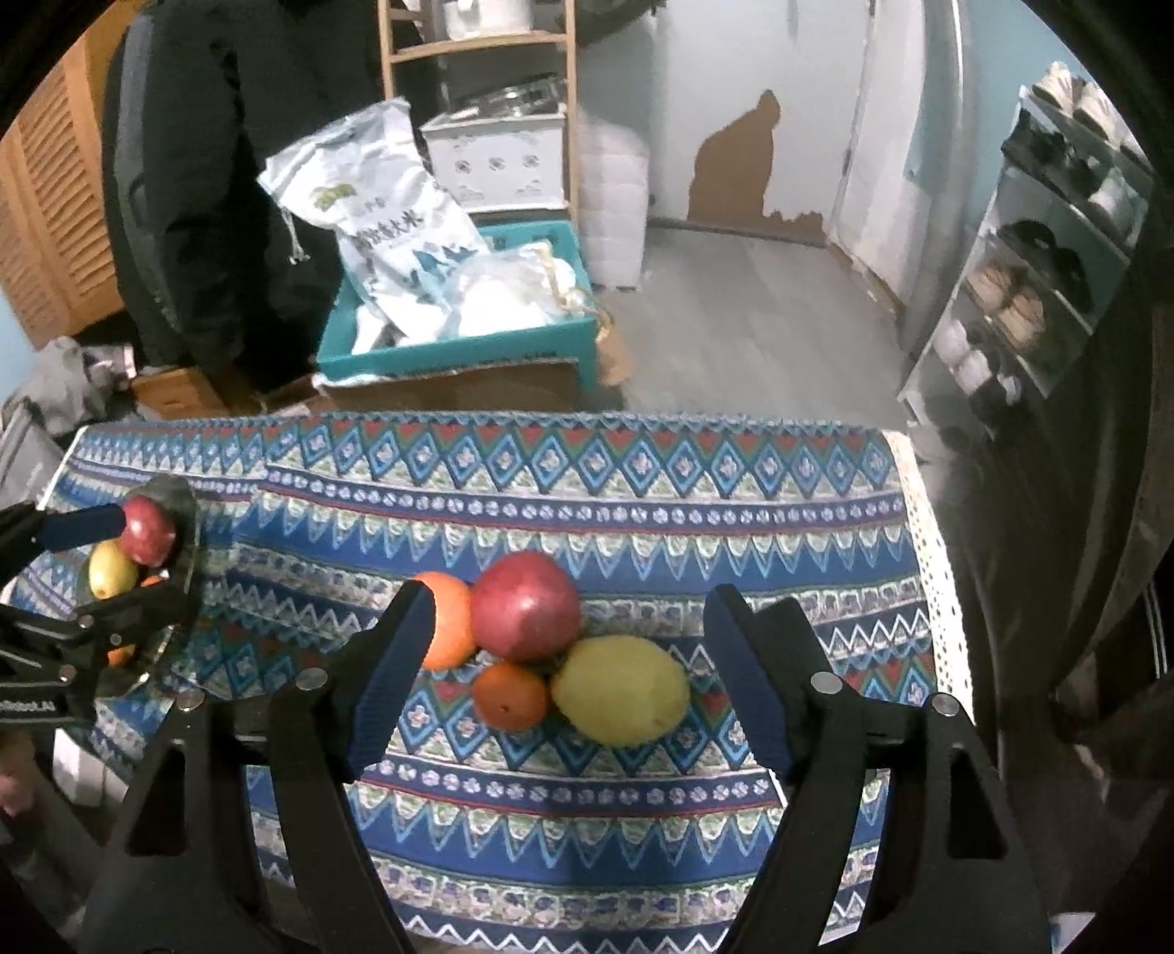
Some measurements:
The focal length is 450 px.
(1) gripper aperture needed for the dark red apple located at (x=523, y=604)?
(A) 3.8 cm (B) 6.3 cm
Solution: B
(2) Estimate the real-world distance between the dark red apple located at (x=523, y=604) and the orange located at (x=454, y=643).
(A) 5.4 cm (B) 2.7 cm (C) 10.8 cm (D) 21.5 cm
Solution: A
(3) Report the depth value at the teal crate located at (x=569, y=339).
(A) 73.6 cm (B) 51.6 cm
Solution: B
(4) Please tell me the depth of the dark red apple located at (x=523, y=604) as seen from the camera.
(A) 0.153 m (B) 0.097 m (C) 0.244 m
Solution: C
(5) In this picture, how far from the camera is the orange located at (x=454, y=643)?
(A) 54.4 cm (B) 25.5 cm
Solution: B
